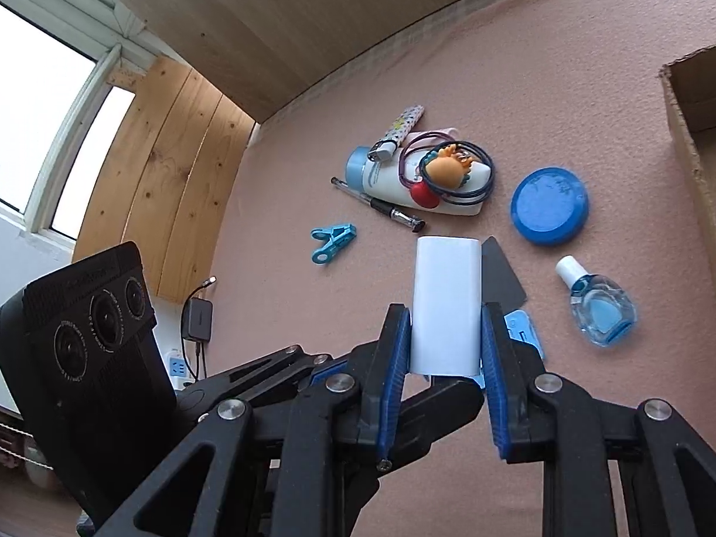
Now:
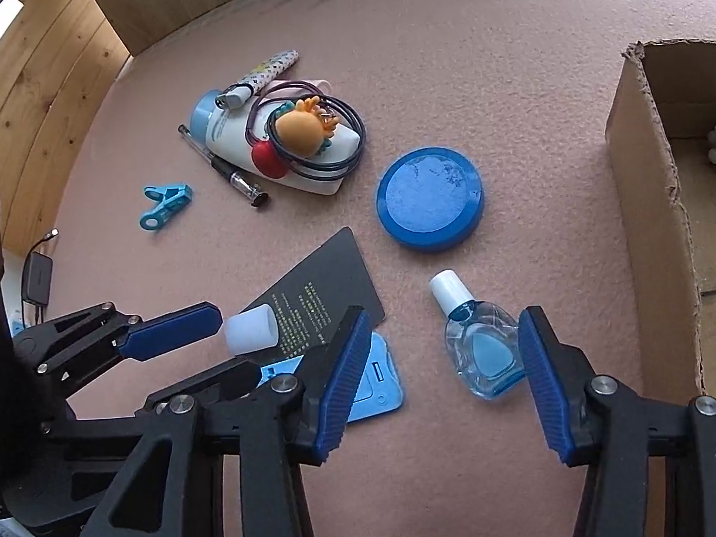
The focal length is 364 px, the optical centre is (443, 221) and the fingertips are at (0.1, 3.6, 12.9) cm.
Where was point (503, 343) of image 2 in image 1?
[611, 304]
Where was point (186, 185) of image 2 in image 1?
[350, 224]
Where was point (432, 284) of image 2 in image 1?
[557, 268]
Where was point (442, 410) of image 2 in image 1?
[571, 363]
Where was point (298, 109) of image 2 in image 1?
[441, 155]
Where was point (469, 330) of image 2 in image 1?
[586, 297]
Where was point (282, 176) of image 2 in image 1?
[436, 206]
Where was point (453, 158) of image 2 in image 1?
[561, 174]
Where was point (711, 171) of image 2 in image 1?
out of view
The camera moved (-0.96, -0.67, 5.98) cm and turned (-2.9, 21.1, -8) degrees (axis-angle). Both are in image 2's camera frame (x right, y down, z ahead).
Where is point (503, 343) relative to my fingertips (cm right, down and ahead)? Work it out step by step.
Match in image 1: (611, 304)
Lens distortion: too large to triangulate
Depth by eye ~ 13.2 cm
Right of the camera ~ 2.3 cm
Down from the camera ~ 4.6 cm
Offset = (right, down, depth) - fingertips = (2.3, 4.6, 13.2) - (0.1, 3.6, 12.9) = (2.2, 1.0, 0.3) cm
Between the fingers? maybe
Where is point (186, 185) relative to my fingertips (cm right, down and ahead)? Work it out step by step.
Match in image 1: (350, 224)
Lens distortion: too large to triangulate
Depth by eye ~ 21.4 cm
Right of the camera ~ -18.6 cm
Down from the camera ~ -2.6 cm
Offset = (right, down, depth) - fingertips = (-18.6, -2.6, 21.4) - (0.1, 3.6, 12.9) = (-18.7, -6.2, 8.5) cm
Between the fingers? no
